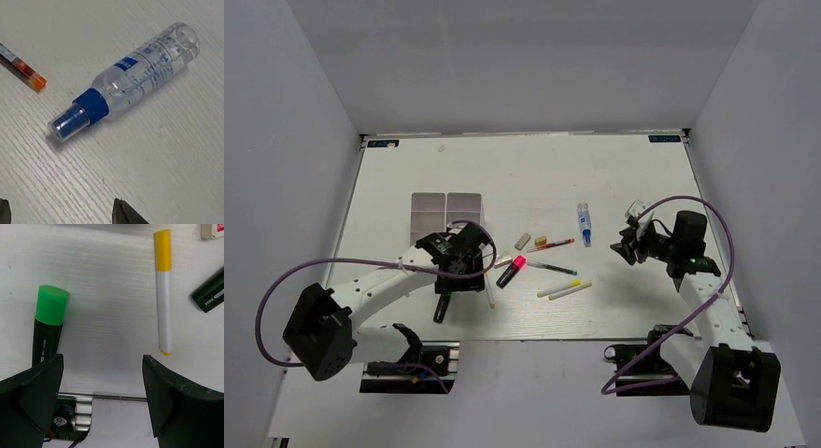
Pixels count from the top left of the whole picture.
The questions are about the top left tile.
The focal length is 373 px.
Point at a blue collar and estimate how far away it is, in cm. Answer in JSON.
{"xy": [93, 104], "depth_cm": 25.7}
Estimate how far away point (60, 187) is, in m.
0.264
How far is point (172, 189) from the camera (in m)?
0.275
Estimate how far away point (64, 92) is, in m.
0.282
